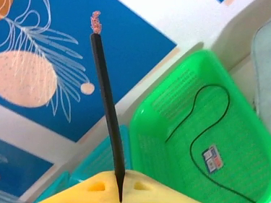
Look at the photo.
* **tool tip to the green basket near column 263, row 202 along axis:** 16.6 centimeters.
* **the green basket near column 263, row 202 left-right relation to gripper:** Right.
